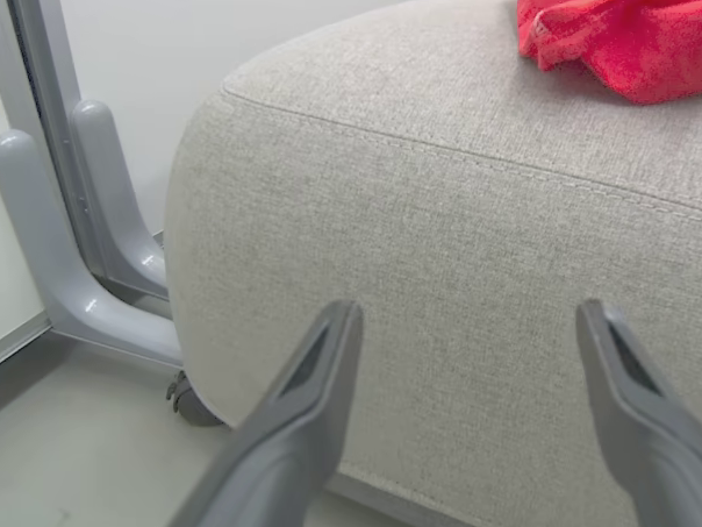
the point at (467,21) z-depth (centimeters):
35.8
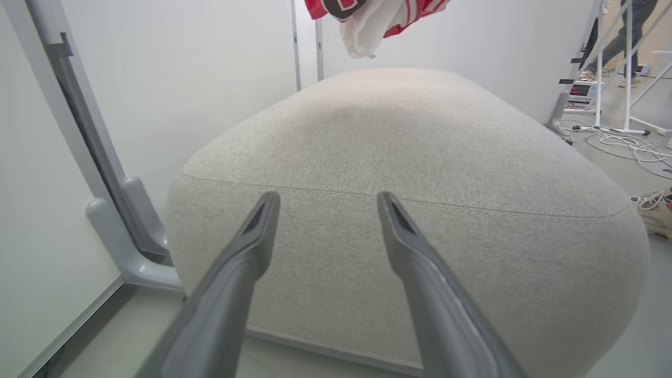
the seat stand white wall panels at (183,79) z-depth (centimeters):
62.1
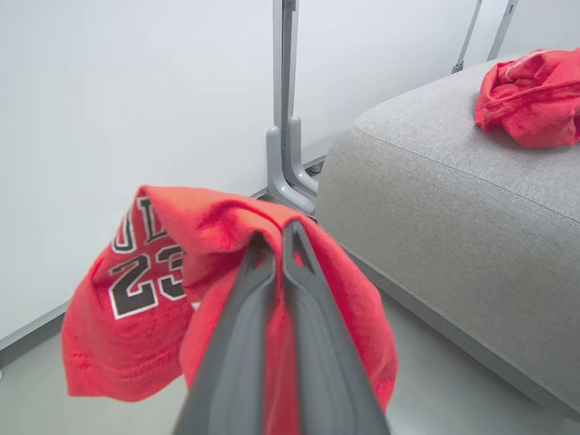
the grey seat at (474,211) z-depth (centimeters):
36.3
